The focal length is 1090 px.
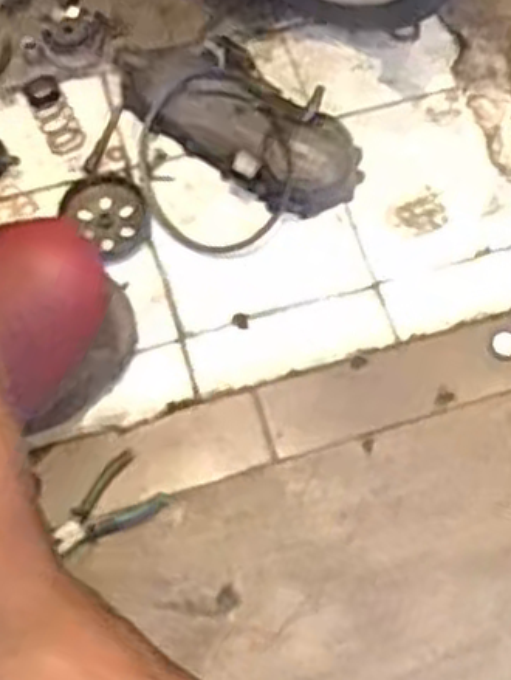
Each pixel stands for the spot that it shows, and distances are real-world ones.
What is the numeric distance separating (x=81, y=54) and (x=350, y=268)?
0.64 m

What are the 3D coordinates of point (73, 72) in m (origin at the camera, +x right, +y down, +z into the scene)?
(-0.322, -0.475, 1.929)

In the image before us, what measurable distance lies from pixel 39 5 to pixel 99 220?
1.573ft

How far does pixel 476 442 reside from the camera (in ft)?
5.25

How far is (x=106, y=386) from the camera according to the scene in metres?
1.56

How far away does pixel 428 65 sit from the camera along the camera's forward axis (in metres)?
1.90

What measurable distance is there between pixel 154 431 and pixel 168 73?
2.135 feet

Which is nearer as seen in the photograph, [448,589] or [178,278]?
[448,589]

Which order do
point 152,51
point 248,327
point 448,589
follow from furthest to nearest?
point 152,51
point 248,327
point 448,589

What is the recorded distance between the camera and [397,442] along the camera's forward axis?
1597 millimetres

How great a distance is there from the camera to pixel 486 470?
1588 mm

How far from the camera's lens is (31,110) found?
74.31 inches

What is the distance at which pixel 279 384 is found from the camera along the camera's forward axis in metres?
1.65

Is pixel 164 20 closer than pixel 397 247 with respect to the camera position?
No

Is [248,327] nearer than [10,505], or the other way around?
[10,505]

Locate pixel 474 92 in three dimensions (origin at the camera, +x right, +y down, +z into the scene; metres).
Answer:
(0.390, -0.441, 1.897)

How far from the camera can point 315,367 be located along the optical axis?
5.471ft

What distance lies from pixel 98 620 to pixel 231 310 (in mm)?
1311

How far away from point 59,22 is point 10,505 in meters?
1.68

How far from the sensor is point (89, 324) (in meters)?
1.39

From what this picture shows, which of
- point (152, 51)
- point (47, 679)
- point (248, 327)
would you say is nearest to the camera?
point (47, 679)

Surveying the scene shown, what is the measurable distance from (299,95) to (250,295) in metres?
0.42

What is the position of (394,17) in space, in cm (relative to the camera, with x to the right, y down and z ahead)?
(24.4, -57.0, 188.4)
